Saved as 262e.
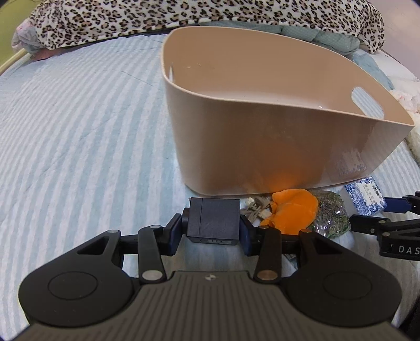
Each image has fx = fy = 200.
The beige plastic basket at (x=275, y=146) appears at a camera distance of 5 in.
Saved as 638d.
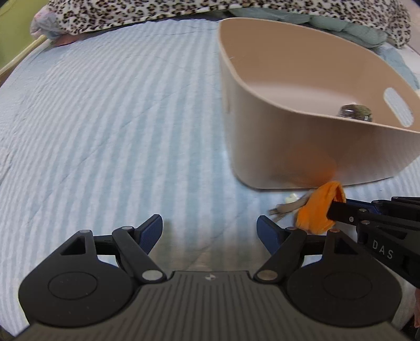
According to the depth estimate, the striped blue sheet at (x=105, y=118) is 10 in from the camera.
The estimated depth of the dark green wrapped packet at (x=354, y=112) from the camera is 9 in.
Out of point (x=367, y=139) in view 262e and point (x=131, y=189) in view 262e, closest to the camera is point (x=367, y=139) in view 262e.
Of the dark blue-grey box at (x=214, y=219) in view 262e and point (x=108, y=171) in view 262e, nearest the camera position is the dark blue-grey box at (x=214, y=219) in view 262e.
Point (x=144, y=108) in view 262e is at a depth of 10 in.
